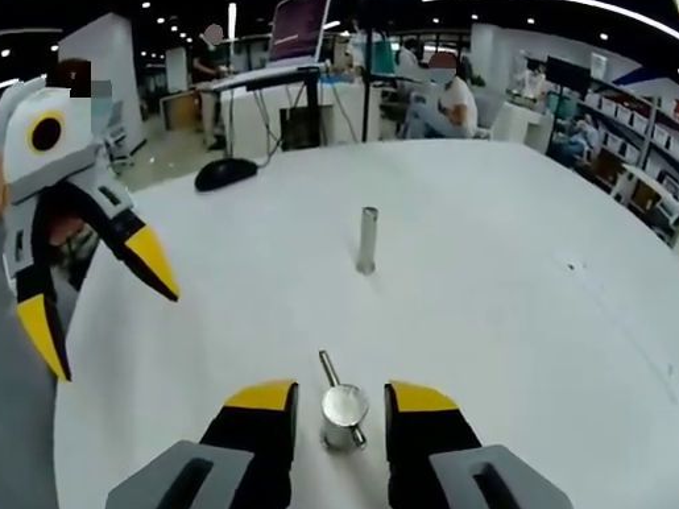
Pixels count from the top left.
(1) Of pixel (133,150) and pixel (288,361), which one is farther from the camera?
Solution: pixel (133,150)
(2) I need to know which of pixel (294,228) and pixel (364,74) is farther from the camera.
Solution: pixel (364,74)
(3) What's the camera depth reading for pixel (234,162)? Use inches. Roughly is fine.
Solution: 17 inches
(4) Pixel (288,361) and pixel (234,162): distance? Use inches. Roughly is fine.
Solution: 14 inches
